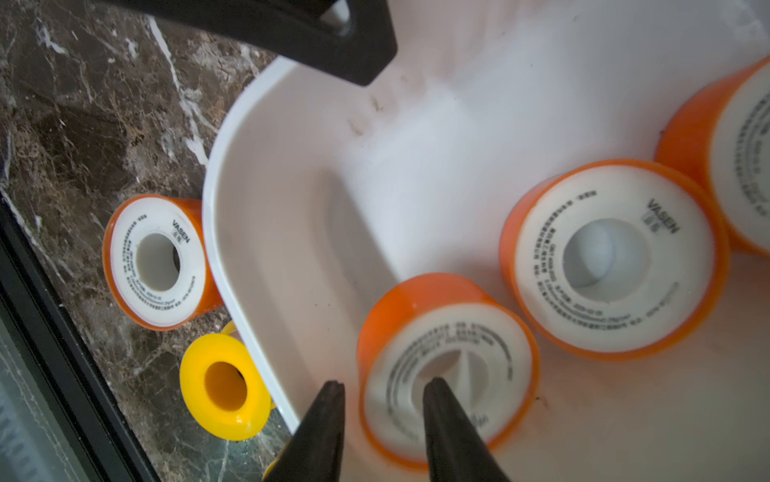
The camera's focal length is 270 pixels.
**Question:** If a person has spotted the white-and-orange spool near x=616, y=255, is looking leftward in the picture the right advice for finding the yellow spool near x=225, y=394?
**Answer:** Yes

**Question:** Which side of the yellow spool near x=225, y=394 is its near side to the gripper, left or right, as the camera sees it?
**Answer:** Right

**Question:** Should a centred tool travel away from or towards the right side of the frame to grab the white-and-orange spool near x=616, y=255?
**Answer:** Towards

